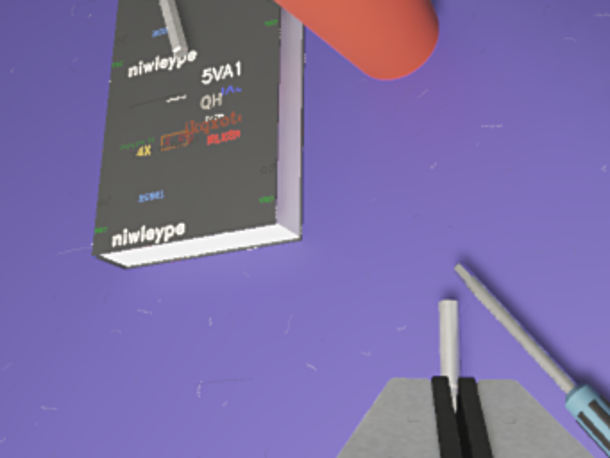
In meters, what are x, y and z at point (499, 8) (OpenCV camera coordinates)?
(0.106, -0.120, 0.441)

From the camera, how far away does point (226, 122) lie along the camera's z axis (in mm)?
468

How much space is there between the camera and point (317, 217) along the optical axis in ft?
1.496

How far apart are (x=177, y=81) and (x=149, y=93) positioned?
0.067ft

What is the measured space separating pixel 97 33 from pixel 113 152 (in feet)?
0.418

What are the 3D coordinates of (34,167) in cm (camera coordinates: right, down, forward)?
(-17.8, -4.1, 57.3)

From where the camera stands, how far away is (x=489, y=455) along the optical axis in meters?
0.081

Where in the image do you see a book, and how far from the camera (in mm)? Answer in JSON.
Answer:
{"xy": [201, 124], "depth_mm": 476}

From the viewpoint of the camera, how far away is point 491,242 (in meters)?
0.403

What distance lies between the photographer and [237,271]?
1.543 feet

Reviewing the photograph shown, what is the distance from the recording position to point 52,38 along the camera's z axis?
60.6 centimetres

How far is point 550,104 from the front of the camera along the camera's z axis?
16.14 inches

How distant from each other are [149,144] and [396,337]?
0.186 metres

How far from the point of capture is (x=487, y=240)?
404 millimetres

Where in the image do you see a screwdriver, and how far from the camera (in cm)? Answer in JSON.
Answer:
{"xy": [576, 396], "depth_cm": 34.7}
